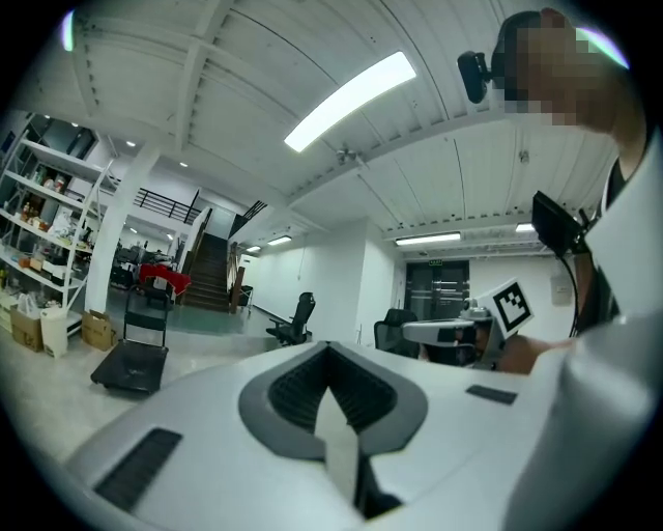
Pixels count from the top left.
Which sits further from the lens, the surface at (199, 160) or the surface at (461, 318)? surface at (199, 160)
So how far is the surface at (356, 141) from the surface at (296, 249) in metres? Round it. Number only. 3.4
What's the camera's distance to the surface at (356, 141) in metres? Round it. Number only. 1.5
